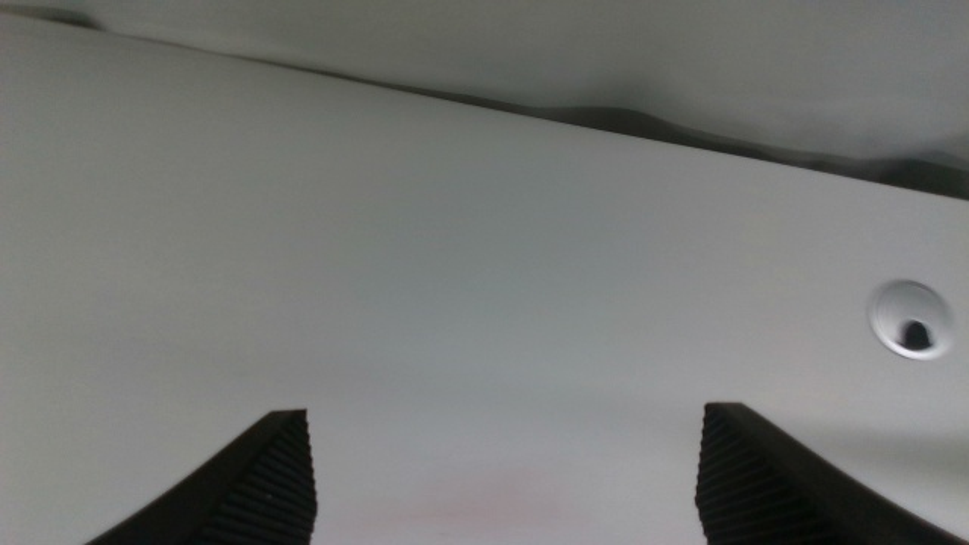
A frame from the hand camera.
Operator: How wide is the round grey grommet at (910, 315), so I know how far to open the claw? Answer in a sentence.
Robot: Side to side, the width of the round grey grommet at (910, 315) is about 0.057 m.
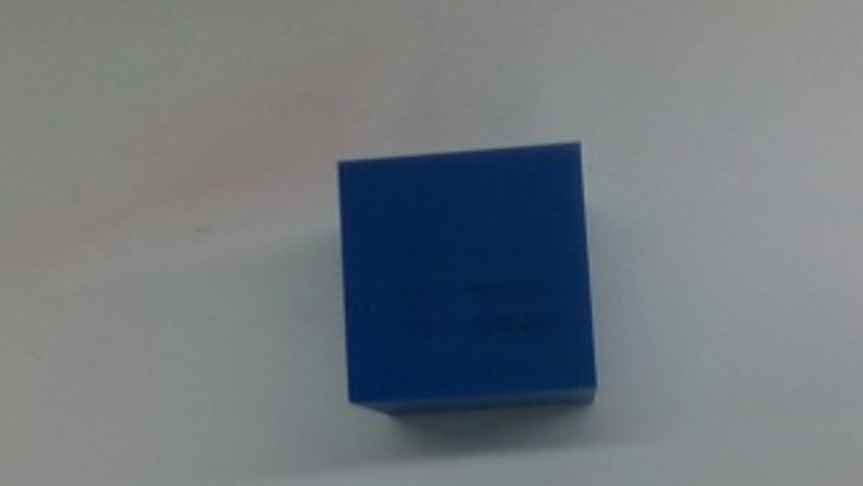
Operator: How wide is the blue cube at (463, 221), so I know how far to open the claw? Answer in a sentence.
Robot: Side to side, the width of the blue cube at (463, 221) is about 0.049 m.
